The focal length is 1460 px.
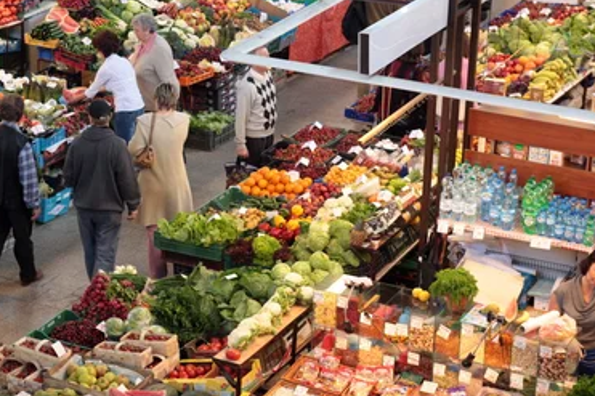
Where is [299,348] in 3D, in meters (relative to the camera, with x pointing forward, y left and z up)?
(8.59, -0.01, -0.88)

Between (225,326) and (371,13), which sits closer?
(225,326)

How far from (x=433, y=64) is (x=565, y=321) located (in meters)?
2.20

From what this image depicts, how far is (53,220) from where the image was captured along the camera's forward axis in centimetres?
1142

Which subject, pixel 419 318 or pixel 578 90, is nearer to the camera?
pixel 419 318

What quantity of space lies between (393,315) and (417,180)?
7.37 ft

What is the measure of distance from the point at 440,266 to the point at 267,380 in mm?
1731

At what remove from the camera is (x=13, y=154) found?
31.7 ft

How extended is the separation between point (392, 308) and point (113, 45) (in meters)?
3.80

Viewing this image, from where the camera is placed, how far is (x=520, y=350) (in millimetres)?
7802

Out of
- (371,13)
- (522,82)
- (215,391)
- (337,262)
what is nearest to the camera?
(215,391)

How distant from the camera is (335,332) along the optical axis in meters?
8.18

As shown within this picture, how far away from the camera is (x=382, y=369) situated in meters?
8.06

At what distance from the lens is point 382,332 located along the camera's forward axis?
822 cm

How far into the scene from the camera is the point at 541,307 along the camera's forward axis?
29.1ft

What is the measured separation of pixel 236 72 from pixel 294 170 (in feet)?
9.42

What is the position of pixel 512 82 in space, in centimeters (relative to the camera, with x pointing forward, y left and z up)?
(1131, -165, 89)

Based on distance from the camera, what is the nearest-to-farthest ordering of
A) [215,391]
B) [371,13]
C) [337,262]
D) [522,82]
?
[215,391]
[337,262]
[522,82]
[371,13]

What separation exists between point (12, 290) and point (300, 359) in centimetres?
287

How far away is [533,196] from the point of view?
359 inches

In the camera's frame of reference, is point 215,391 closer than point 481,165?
Yes

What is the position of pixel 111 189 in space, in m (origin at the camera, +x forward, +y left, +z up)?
(9.55, 1.22, 0.05)

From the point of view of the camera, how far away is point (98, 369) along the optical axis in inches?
308
